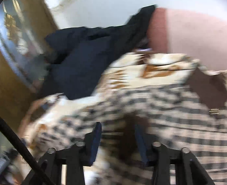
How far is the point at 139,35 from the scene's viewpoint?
0.362 meters

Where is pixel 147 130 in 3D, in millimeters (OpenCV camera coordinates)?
(67, 75, 181)

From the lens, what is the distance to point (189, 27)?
22.9 cm

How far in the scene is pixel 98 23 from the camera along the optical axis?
0.662 metres

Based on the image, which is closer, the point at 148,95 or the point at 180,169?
the point at 180,169

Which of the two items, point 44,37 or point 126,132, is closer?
point 126,132

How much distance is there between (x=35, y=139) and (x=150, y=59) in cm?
49.0

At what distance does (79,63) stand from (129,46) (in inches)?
8.11

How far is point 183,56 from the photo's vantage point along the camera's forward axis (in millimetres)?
278

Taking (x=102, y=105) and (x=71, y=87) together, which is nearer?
(x=102, y=105)

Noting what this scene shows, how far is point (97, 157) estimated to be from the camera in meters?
0.173

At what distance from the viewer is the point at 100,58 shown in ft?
1.084

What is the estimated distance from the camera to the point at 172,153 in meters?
0.061

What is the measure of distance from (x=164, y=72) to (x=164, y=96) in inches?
3.77

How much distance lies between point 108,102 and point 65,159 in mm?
203

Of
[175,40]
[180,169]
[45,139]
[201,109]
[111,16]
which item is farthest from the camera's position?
[111,16]

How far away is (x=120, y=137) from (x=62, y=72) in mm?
278

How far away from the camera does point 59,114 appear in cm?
29.5

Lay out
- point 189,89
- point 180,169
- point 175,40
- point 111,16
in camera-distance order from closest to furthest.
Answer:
point 180,169 → point 189,89 → point 175,40 → point 111,16

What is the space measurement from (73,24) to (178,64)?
3.147 feet

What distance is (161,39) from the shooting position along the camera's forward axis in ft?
1.040

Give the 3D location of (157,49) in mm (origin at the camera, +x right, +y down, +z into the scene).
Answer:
(173, -173, 348)

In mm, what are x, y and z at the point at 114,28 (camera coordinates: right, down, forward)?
(0, -298, 401)
